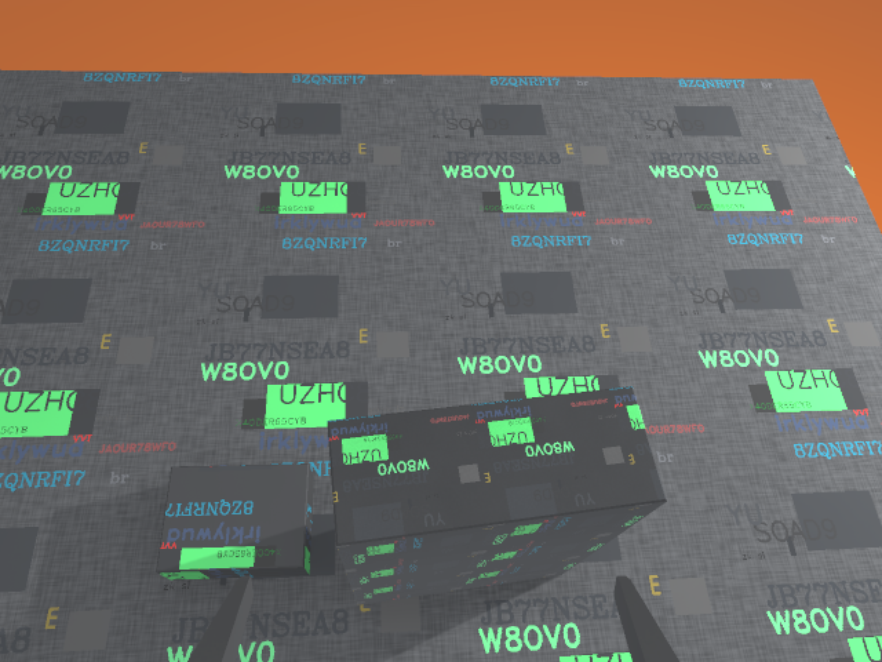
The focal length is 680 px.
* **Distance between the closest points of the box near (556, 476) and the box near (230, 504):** 1in
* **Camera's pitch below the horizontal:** 62 degrees
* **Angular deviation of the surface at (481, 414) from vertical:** 90 degrees
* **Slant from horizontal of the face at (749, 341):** 0 degrees
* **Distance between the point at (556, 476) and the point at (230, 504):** 9in
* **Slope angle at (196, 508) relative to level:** 0 degrees
